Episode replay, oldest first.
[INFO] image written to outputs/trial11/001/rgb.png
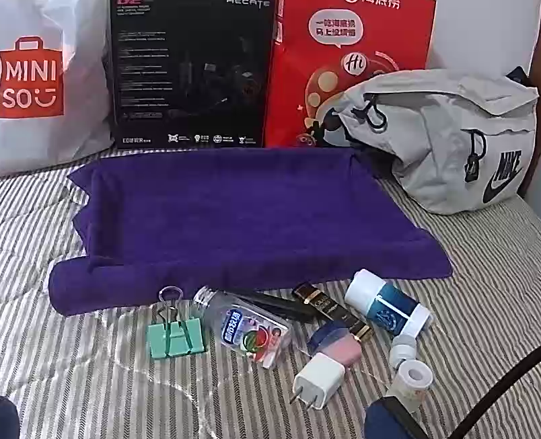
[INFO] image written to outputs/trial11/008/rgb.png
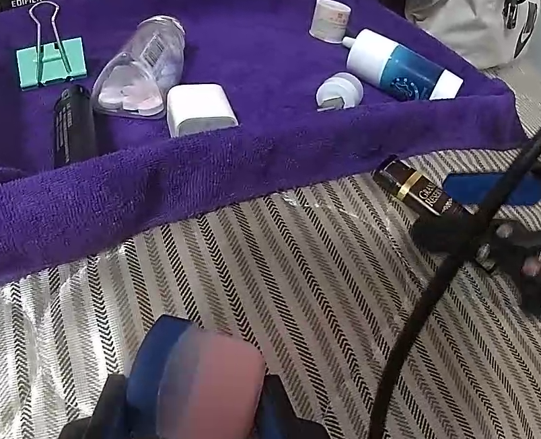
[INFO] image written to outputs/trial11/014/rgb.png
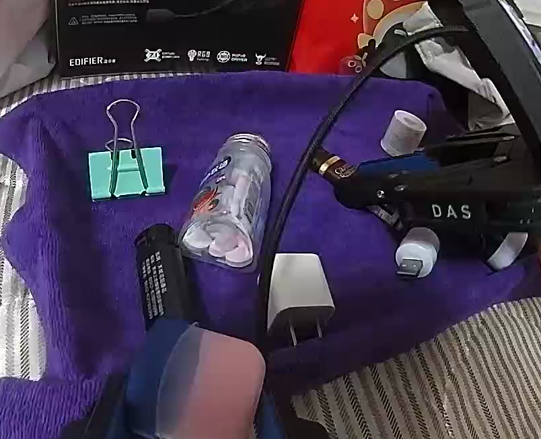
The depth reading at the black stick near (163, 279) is 16.9 cm.
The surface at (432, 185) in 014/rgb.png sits 18.3 cm from the camera.
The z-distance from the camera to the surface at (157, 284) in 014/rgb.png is 16.8 cm.
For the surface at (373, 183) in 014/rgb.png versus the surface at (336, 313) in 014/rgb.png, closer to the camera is the surface at (336, 313) in 014/rgb.png.
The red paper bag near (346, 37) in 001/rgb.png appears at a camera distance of 50.9 cm.
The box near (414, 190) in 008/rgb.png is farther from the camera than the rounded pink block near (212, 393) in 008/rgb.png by 9.4 cm.
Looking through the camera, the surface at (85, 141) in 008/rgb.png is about 15.9 cm away.
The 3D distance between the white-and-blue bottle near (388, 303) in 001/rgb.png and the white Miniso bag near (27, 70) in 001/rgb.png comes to 45.7 cm.
